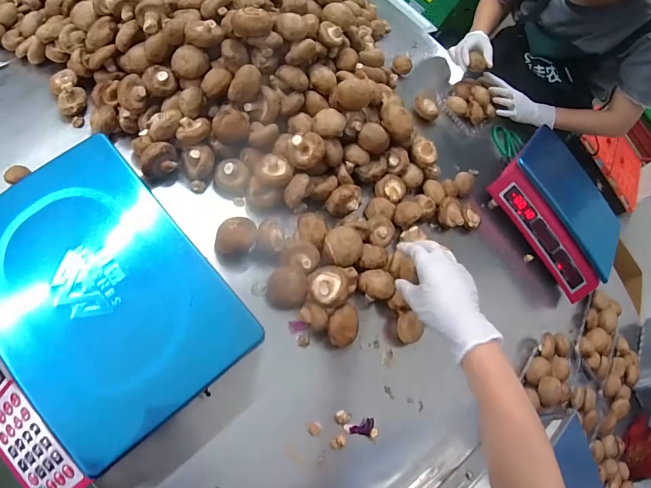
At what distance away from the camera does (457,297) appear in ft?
1.37

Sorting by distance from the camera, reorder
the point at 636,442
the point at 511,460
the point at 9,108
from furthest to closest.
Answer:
the point at 636,442
the point at 9,108
the point at 511,460

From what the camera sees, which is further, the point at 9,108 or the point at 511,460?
the point at 9,108

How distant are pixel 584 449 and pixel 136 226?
2.044ft

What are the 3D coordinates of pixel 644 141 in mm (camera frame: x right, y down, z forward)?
(1841, -662, 1826)

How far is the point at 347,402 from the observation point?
0.51 meters

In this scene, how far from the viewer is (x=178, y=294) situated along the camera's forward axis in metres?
0.37

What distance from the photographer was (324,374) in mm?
513

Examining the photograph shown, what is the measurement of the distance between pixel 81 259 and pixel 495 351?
409 mm

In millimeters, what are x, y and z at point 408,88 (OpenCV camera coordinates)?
(191, -350, 881)

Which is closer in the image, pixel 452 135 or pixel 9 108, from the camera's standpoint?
pixel 9 108

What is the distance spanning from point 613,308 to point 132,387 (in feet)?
3.03

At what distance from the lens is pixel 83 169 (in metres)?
0.39

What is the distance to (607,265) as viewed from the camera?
0.69 meters

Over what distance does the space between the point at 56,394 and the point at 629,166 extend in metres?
2.05

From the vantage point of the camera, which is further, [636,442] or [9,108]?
[636,442]

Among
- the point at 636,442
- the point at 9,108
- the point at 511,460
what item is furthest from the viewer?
the point at 636,442

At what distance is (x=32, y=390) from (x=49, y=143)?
0.37m

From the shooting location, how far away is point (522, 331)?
0.71 metres

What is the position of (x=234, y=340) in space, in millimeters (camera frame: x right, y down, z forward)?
(-85, 90, 377)

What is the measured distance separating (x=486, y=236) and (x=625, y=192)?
118.1cm

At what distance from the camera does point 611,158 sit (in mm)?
1407

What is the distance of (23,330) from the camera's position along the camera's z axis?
30.4 cm
